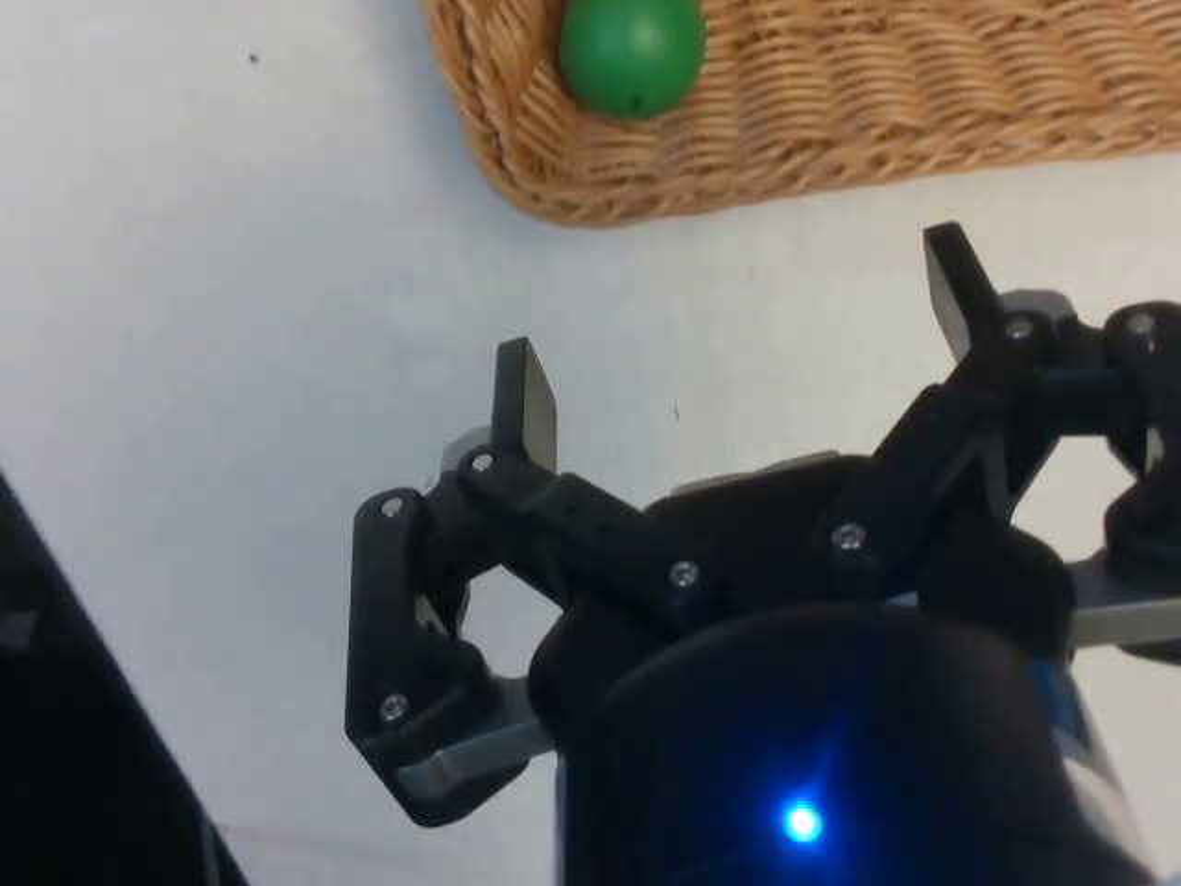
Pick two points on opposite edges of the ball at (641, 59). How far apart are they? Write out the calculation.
True span ≈ 4.4 cm
Edges: (558, 59), (702, 59)
Span in the image = 702 − 558 = 144 px
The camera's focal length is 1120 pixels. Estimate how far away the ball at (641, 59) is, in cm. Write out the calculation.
Distance from the camera = focal length × true span / span in the image = 1120 × 4.4 / 144 = 34.2 cm
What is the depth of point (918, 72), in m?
0.348
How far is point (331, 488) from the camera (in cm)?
48.7
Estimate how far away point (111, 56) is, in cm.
37.9
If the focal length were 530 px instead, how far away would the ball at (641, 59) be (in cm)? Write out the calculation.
Distance from the camera = focal length × true span / span in the image = 530 × 4.4 / 144 = 16.2 cm
